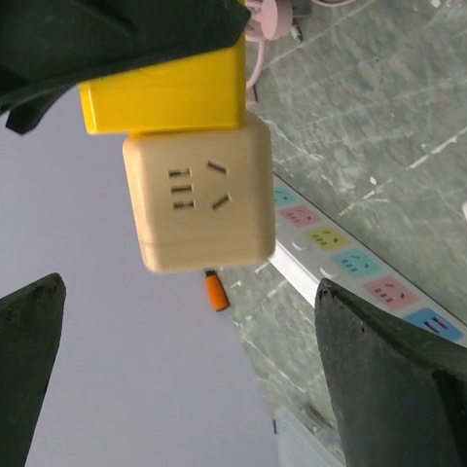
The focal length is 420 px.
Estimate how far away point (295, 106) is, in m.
0.443
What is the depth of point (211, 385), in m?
0.719
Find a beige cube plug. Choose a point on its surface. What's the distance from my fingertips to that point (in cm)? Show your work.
Where the fingertips would meet: at (189, 285), depth: about 14.9 cm
Beige cube plug: at (200, 179), depth: about 15.9 cm
Forward = object depth - fingertip depth = 15.9 - 14.9 = 1.0 cm
Right of the fingertips: about 0.4 cm
Down from the fingertips: about -3.9 cm
Total distance = sqrt(forward^2 + right^2 + down^2) = sqrt(1.0^2 + 0.4^2 + (-3.9)^2) = 4.0 cm
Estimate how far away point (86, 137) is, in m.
0.804
